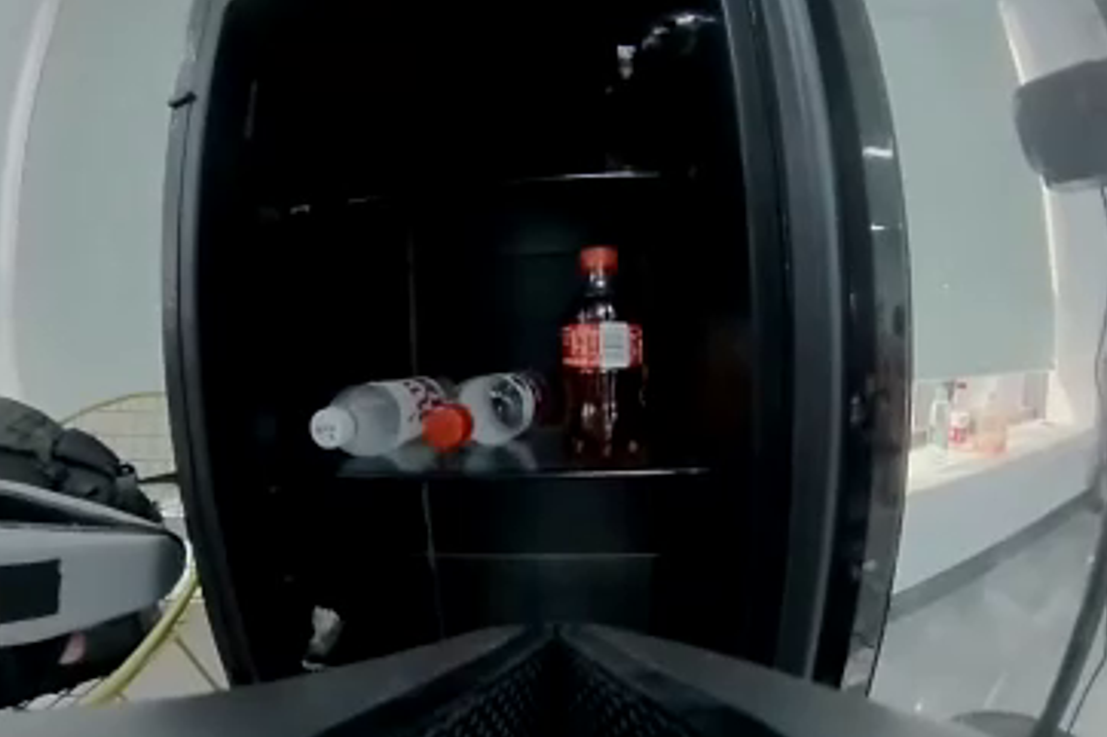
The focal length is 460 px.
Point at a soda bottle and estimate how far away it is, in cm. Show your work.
Location: (600, 344)
Opposite edges: (564, 354), (643, 354)
Apparent size = 643 - 564 = 79 px
Physical size ≈ 6.0 cm
Distance from the camera = focal length · physical size / apparent size = 460 · 6.0 / 79 = 34.9 cm
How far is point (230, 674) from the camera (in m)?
0.26
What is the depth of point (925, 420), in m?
1.20
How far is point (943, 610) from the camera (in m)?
1.07
